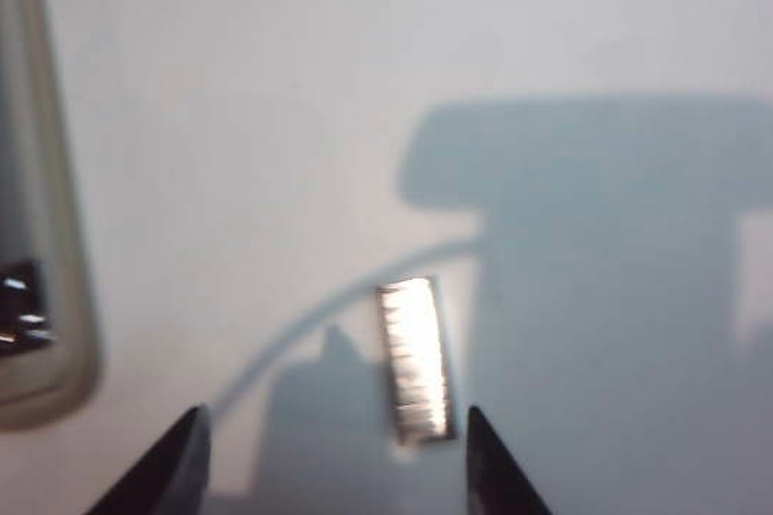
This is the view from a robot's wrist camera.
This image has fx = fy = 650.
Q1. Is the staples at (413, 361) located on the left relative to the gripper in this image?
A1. No

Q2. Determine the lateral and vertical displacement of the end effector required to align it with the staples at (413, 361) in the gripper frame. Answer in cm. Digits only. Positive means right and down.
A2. [1.2, 3.0]

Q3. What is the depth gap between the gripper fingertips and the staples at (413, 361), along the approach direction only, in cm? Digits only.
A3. 3.9

